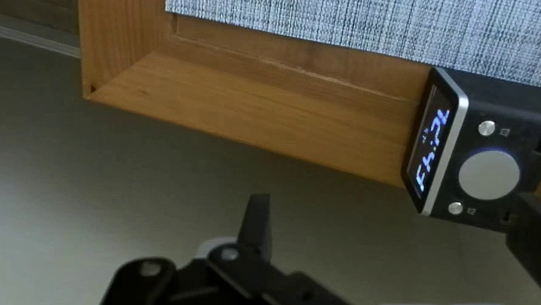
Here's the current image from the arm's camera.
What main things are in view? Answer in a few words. Wooden frame, woven grey material, black device with a display, black gripper parts
What's the z-distance of the point at (257,108) from the camera in cm? Use a full sentence. From the viewpoint of this photo, the point at (257,108) is 37.8 centimetres away.
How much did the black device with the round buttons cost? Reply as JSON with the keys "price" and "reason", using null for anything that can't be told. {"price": null, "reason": "The photo doesn't show what the device cost."}
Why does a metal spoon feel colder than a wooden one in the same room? Metal conducts heat away from your hand faster than wood does.
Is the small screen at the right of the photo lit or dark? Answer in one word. Lit
I need the actual distance from the point at (487,156) to the point at (257,108), not the on-screen one. (Unit: cm) Reply in plain English. Straight-line distance, the point at (487,156) to the point at (257,108): 18.6 centimetres.
Give me the depth of the surface at (152,139). (Unit: cm) Use a full sentence. The distance between the lens and the surface at (152,139) is 76.9 centimetres.
